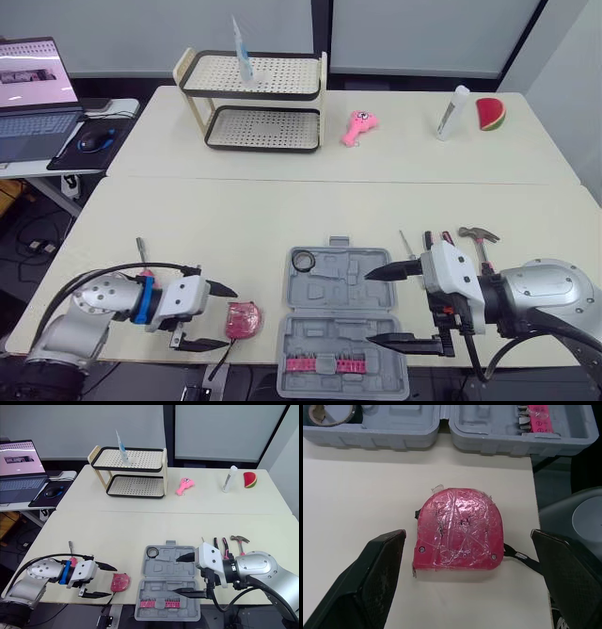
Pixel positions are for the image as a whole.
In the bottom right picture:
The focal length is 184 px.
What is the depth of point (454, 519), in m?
0.123
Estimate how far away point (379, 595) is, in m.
0.065
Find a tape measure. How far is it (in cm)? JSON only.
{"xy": [459, 528], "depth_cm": 12.1}
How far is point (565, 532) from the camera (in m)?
0.228
